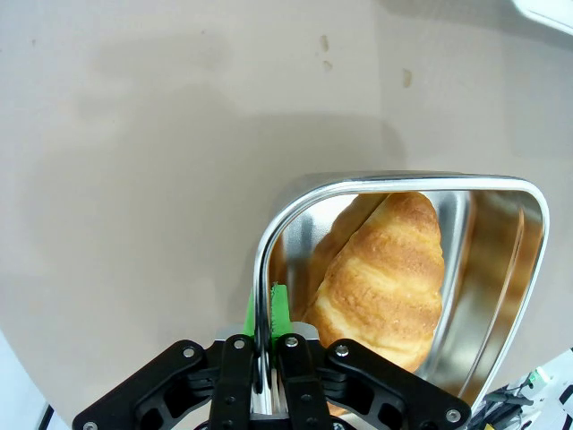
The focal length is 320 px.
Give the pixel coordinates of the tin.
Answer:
[269,243]

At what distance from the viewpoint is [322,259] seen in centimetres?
19.7

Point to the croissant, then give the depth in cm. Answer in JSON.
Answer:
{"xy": [385, 279], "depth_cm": 16.2}

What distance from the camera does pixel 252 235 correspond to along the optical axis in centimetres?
21.4

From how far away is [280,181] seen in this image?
8.00 inches

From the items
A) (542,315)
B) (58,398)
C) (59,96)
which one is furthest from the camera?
(542,315)

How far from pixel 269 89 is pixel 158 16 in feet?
0.27

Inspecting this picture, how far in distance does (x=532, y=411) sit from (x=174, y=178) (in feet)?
4.06

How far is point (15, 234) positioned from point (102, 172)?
0.323 ft

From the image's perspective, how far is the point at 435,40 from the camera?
179mm

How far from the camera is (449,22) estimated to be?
0.573 feet

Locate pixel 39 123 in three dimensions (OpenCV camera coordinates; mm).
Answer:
(-162, -63, 162)

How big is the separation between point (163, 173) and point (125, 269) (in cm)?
7.8

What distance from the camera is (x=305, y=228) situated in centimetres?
19.2

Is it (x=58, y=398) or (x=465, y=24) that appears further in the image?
(x=58, y=398)

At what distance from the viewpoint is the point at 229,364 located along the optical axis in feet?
0.31

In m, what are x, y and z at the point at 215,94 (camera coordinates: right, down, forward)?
(-0.042, -0.073, 0.177)

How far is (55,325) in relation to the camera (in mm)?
221

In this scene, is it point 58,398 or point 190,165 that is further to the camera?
point 58,398
